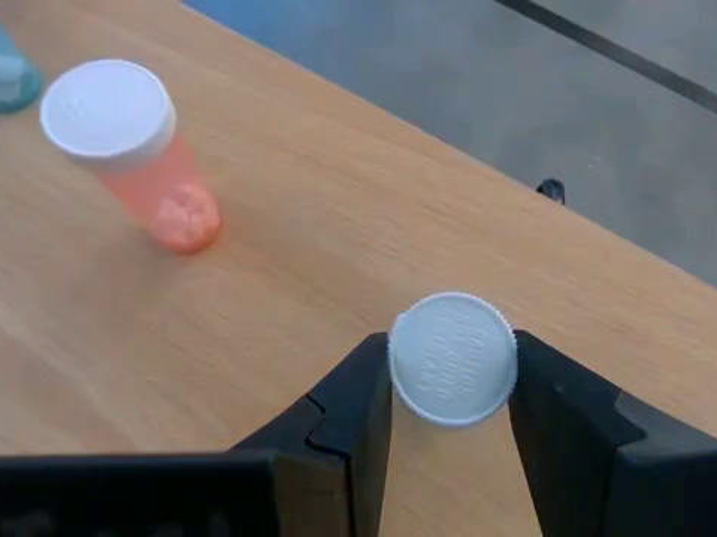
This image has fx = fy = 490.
### What's the spatial distance between the red bottle at column 130, row 142 and the white-capped bottle at column 453, row 358, in centimetres? Roughly is fine. Digits only.
8

### Estimate the camera's range to the white-capped bottle at column 453, row 358. (Unit: centimetres) Roughly is fine. Digits only.
9

### Can you tell me which is farther away, the point at column 193, row 42 or the shelf at column 220, row 343?
point at column 193, row 42

### What's the difference between how far the point at column 450, row 35 is and how far the white cap at column 427, row 378 is from the camera, in centimetres? Roughly is fine. Digits only.
141

### Which one is less deep in the scene, the point at column 551, row 117 or the red bottle at column 130, row 142?
red bottle at column 130, row 142

### how far away is the point at column 181, row 33 from the camera in this shot
(Unit: centimetres) Roughly is fine. Digits only.
19

